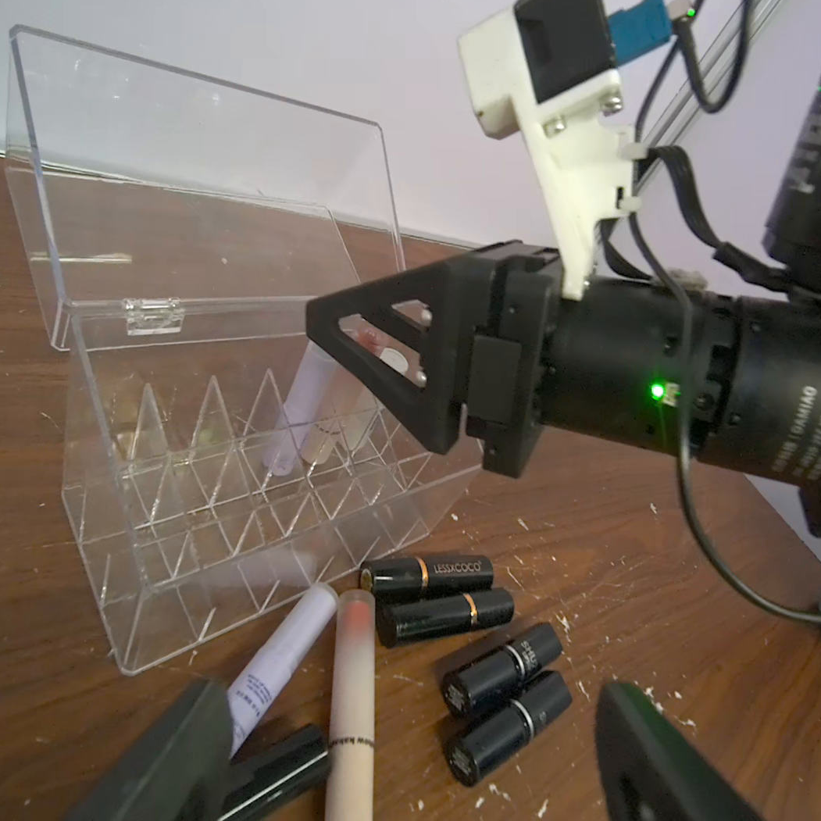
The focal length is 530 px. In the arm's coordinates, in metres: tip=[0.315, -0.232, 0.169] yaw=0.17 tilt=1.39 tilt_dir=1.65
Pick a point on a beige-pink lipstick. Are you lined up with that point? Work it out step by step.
Beige-pink lipstick: pixel (351, 694)
Going straight down, the gripper lands: below the image
Gap right in the image ~ 0.040 m
Gap up in the image ~ 0.058 m
Image right, in the arm's axes = (cos(yaw), sin(yaw)) = (cos(0.17), sin(0.17)) = (0.986, 0.169)
Image up, in the arm's axes = (-sin(yaw), cos(yaw)) = (-0.169, 0.986)
Move = gap right * image right + gap up * image up = 0.040 * (0.986, 0.169) + 0.058 * (-0.169, 0.986) = (0.030, 0.064) m
New position = tip + move = (0.315, -0.232) + (0.030, 0.064) = (0.345, -0.168) m
Length of the move = sqrt(0.030**2 + 0.064**2) = 0.071 m
Lined up (within 0.02 m)? 0.071 >= 0.02, so no
